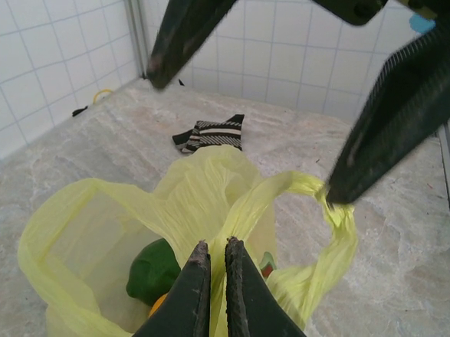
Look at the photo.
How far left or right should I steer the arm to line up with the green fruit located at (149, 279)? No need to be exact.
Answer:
7 centimetres to the left.
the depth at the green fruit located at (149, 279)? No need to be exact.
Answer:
Approx. 30 centimetres.
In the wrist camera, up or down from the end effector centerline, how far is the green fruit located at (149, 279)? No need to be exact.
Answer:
18 centimetres down.
